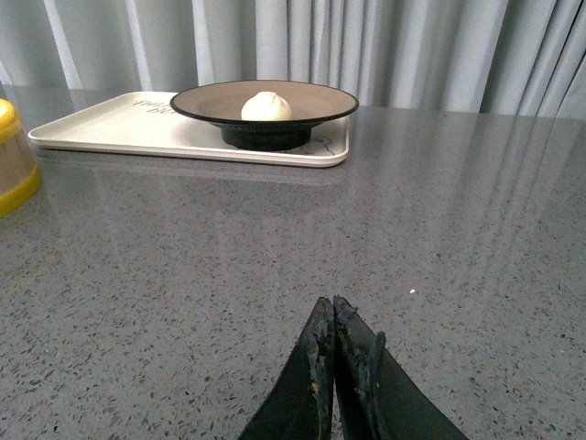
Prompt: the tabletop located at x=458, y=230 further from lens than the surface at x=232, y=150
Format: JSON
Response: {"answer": false}

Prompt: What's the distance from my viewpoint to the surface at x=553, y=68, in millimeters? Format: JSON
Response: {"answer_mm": 577}

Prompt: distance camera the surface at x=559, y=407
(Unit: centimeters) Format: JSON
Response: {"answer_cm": 15.7}

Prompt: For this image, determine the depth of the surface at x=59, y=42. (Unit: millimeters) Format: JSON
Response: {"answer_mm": 674}

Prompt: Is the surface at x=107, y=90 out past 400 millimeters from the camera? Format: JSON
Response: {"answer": true}

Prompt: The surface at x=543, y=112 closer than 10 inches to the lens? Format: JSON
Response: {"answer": false}

